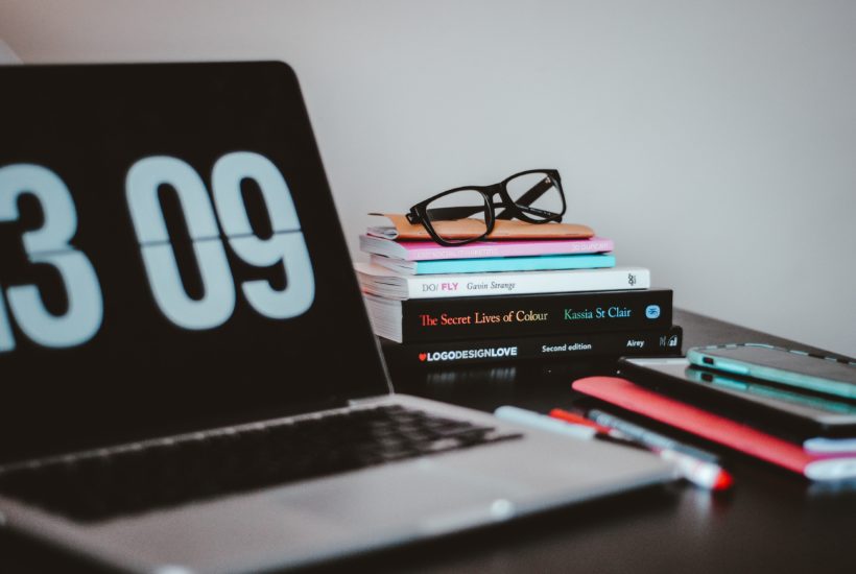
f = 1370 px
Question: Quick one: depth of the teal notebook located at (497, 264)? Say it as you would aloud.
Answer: ninety-eight centimetres

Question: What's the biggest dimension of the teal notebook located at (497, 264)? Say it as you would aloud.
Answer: seventeen centimetres

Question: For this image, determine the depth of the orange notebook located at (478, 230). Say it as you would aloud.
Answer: one hundred centimetres

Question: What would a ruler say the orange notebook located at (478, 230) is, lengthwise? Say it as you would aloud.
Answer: sixteen centimetres

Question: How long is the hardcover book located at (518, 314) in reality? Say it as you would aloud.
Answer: twenty-one centimetres

